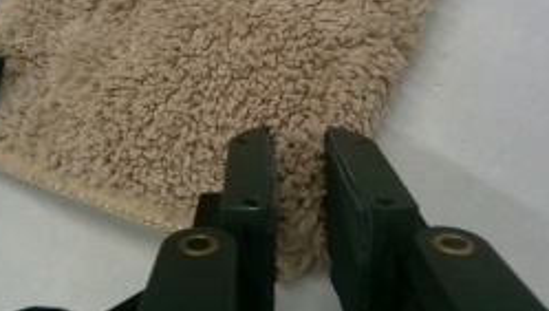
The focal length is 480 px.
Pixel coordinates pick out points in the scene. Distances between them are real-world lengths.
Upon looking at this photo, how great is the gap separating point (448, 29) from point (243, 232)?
0.302ft

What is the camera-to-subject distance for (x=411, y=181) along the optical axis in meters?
0.116

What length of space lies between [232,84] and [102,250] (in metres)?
0.056

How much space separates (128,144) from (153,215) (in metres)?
0.018

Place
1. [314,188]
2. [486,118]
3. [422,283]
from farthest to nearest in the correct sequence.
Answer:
[486,118] → [314,188] → [422,283]

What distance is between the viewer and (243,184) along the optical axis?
0.254ft

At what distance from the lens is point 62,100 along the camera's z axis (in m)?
0.120

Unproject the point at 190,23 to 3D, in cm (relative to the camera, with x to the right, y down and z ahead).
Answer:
(-2.1, -3.4, 12.0)

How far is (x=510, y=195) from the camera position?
110 millimetres

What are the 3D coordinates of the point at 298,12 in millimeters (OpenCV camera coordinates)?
(6, -34, 112)

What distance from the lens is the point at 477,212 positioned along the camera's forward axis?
0.110 metres

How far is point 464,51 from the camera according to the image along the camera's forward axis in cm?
12.8

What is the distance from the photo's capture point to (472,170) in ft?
0.374

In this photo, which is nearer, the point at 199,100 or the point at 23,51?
the point at 199,100

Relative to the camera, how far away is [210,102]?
10.7cm

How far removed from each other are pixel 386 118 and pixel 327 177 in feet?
0.111

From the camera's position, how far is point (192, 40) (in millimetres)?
117

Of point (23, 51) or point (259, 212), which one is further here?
point (23, 51)

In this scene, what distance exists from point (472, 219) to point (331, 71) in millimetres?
46

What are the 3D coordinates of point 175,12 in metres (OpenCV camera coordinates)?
(-0.026, -0.038, 0.124)

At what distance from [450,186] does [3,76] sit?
0.424 feet

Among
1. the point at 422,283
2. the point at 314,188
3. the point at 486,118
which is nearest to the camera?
the point at 422,283

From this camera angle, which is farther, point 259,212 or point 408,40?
point 408,40
